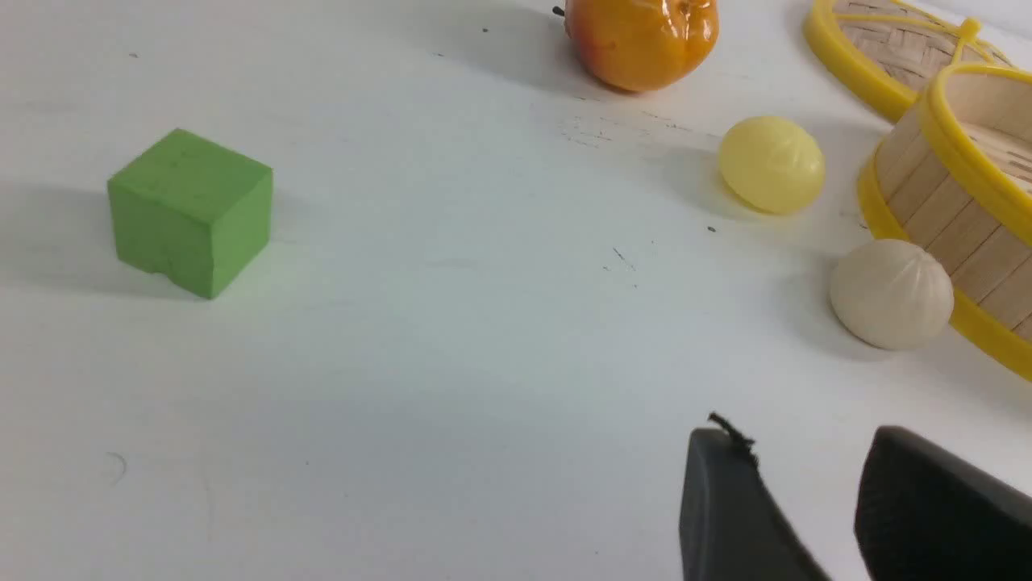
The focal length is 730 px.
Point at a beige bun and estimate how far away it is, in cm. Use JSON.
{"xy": [891, 294], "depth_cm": 31.2}
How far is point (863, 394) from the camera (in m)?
0.303
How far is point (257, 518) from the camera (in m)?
0.196
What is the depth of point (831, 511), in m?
0.255
